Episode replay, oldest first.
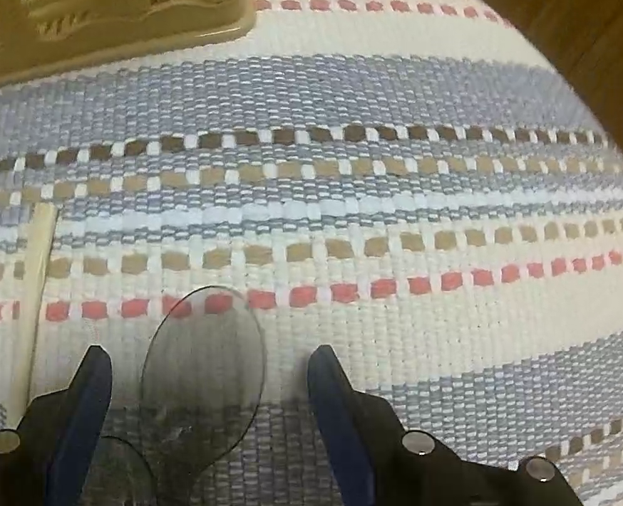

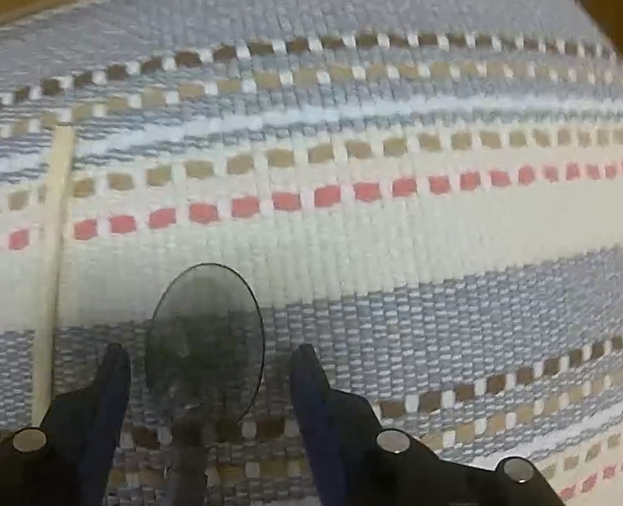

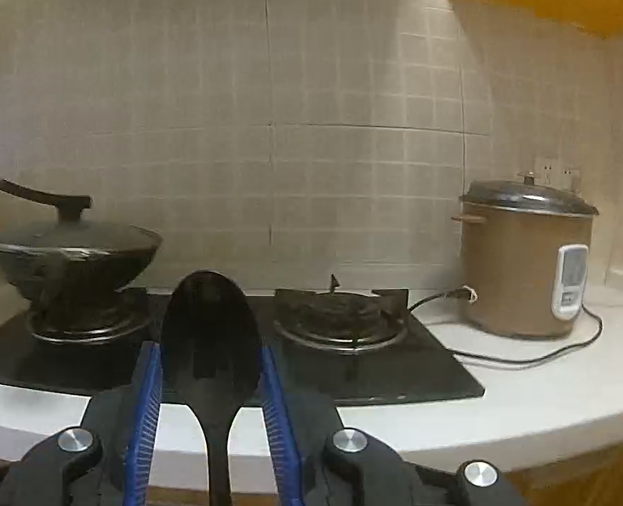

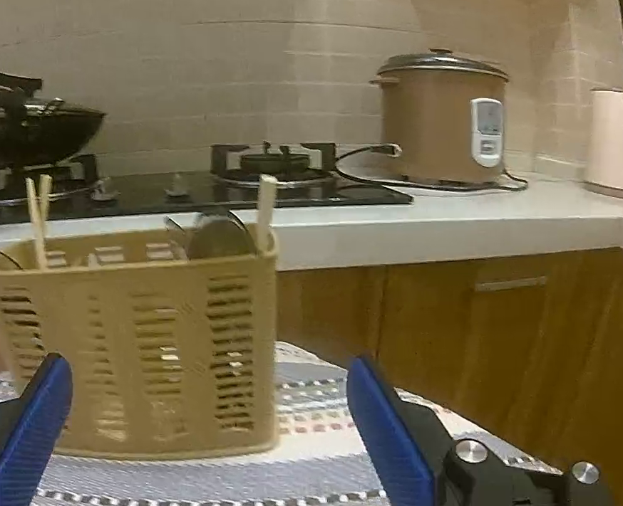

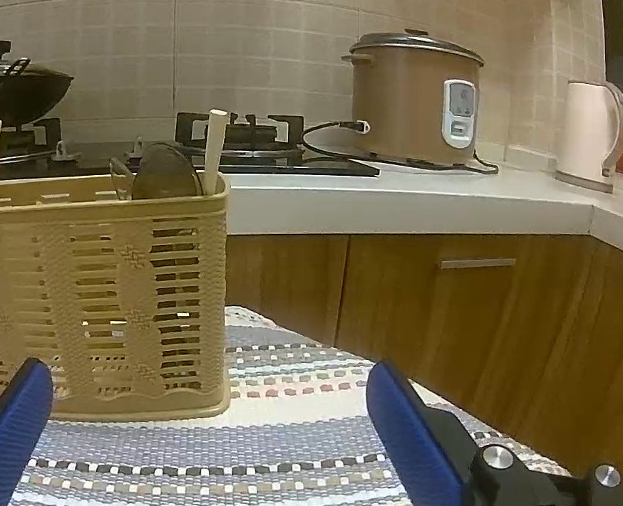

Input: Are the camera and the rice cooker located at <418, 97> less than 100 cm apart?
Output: yes
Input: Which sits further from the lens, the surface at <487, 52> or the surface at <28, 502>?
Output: the surface at <487, 52>
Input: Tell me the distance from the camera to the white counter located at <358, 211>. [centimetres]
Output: 47.3 cm
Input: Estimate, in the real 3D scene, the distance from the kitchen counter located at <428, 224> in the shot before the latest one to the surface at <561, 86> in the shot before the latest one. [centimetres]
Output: 90.2 cm
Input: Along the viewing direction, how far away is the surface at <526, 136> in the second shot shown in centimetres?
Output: 13.9 cm
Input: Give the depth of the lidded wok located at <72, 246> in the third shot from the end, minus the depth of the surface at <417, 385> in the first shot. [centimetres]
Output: 39.1 cm
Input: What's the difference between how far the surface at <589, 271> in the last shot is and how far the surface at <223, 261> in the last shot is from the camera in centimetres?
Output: 40.5 cm
